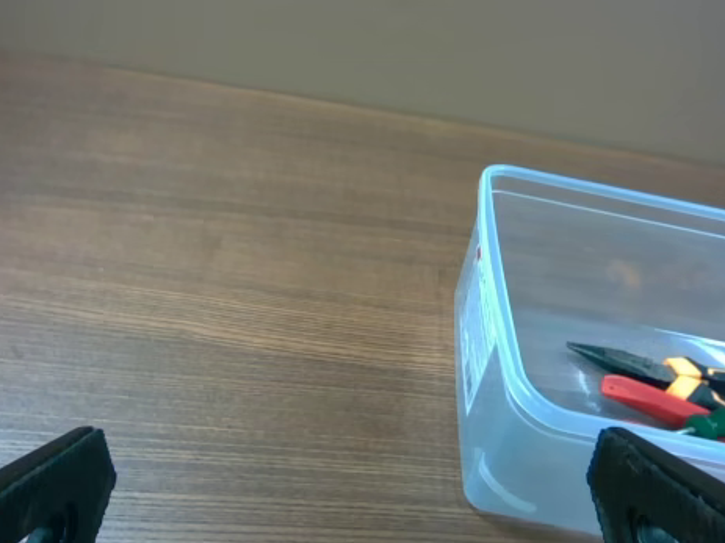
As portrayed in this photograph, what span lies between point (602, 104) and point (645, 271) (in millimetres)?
325

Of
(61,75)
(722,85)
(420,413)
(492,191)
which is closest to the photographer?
(420,413)

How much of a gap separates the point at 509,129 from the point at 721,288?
33.0 centimetres

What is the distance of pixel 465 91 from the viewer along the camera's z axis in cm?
58.0

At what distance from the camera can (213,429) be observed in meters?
0.256

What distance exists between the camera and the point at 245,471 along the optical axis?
0.242 meters

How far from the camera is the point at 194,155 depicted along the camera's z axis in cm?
45.2

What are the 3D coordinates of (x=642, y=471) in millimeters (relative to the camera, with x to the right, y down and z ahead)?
(44, 32, 80)

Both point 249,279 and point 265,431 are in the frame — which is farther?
point 249,279

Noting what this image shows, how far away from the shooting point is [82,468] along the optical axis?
0.280ft

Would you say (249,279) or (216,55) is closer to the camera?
(249,279)

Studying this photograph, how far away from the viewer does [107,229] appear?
1.178ft

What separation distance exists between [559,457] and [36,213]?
368 mm

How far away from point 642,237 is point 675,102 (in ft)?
1.183

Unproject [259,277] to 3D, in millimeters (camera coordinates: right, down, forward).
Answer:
(-71, 4, 347)

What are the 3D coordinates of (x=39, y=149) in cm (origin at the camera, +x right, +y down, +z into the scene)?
(-27.2, -10.3, 42.1)

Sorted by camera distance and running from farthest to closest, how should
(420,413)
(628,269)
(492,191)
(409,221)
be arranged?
(409,221) > (628,269) > (492,191) > (420,413)

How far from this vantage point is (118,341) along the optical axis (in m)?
0.287

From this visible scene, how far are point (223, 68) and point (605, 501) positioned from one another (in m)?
0.584

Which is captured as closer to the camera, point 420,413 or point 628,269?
point 420,413

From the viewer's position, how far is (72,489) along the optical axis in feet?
0.269

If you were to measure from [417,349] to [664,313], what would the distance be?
187 mm

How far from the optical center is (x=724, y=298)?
1.142 feet
